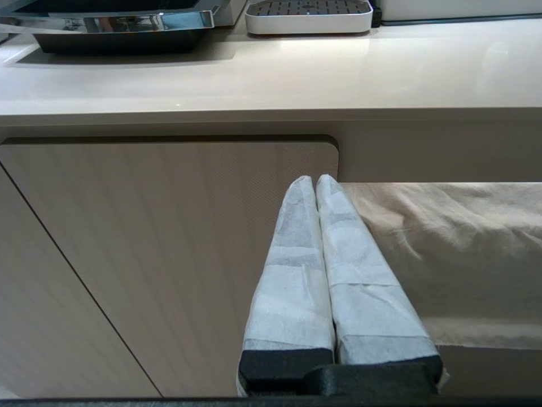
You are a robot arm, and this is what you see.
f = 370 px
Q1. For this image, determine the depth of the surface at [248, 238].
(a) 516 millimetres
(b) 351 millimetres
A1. a

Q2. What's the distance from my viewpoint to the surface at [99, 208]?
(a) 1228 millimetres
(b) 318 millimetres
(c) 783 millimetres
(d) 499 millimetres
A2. d

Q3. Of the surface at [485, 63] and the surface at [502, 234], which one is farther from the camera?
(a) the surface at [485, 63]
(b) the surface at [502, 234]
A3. b

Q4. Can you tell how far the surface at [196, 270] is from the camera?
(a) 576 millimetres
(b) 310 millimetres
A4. a

